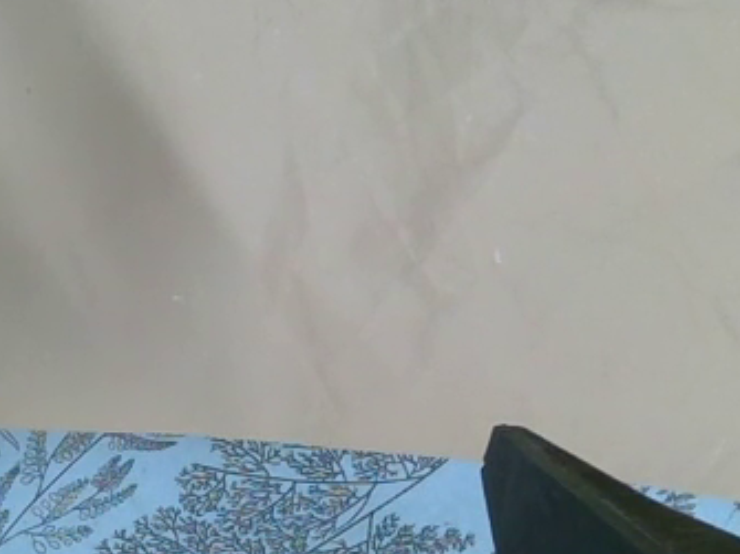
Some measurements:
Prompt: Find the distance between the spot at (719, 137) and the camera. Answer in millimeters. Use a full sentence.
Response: Along the camera's viewing axis, the spot at (719, 137) is 262 mm out.

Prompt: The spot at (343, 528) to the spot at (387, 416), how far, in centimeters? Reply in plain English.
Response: Straight-line distance, the spot at (343, 528) to the spot at (387, 416): 3.7 cm.

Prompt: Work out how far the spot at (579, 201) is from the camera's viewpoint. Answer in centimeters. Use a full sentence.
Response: From the viewpoint of this photo, the spot at (579, 201) is 25.7 cm away.

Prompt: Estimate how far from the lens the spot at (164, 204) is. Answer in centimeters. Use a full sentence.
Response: The spot at (164, 204) is at a depth of 22.7 cm.

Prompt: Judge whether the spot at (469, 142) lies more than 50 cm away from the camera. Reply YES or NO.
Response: NO.

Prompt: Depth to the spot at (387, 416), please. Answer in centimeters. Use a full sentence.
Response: Seen from the camera, the spot at (387, 416) lies at a depth of 26.3 cm.

